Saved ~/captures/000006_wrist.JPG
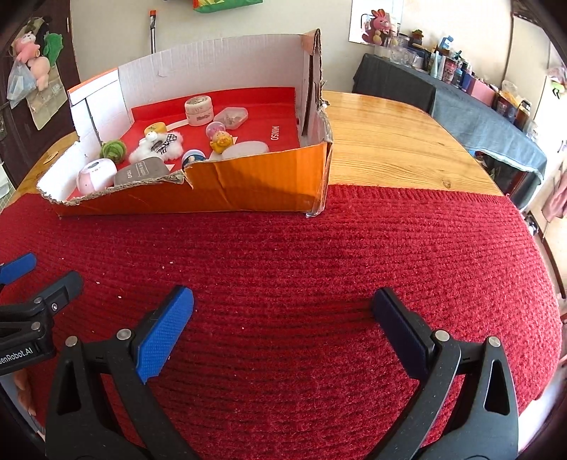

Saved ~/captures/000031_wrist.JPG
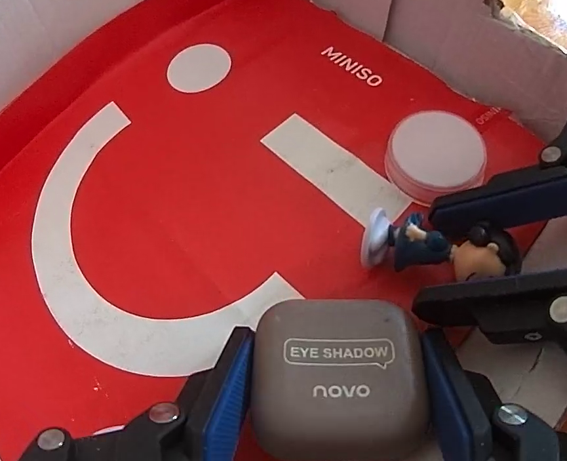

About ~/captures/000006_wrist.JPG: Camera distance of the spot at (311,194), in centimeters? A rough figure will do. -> I'd estimate 13 centimeters.
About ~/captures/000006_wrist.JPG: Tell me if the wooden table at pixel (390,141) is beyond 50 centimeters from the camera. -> nope
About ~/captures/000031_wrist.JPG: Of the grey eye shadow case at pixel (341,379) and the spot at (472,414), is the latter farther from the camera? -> nope
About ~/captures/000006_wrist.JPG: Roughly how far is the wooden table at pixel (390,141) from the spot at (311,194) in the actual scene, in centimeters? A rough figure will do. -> Best guess: 18 centimeters.
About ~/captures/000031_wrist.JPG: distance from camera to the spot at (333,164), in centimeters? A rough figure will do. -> Close to 16 centimeters.
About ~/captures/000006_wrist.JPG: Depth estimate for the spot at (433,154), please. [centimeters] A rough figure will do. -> 23 centimeters.
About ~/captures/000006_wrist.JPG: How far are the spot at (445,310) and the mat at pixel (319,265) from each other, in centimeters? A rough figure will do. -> About 9 centimeters, straight-line.
